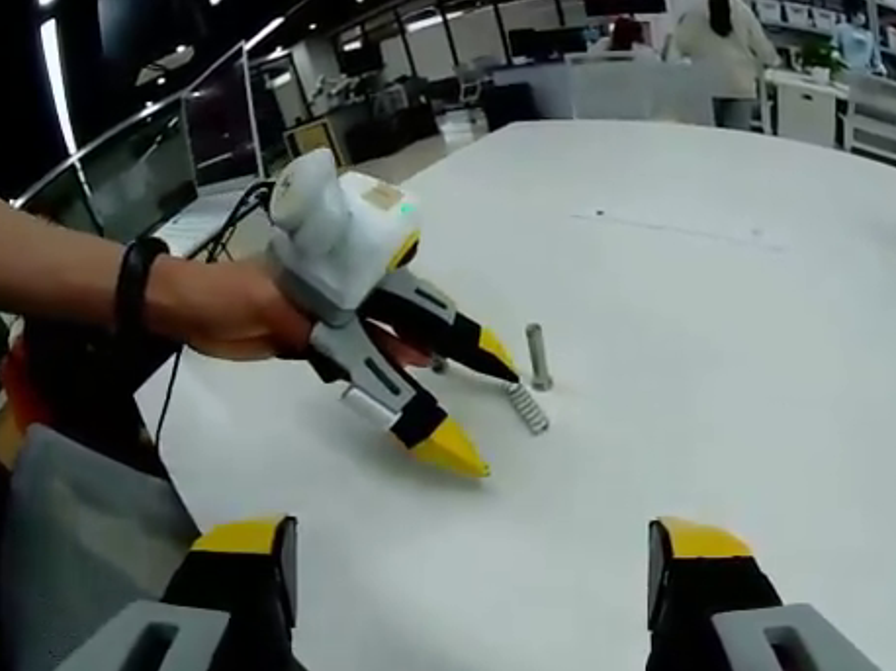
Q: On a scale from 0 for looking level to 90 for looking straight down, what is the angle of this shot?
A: 36°.
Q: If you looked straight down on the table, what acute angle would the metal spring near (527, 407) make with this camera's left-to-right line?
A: 68°.
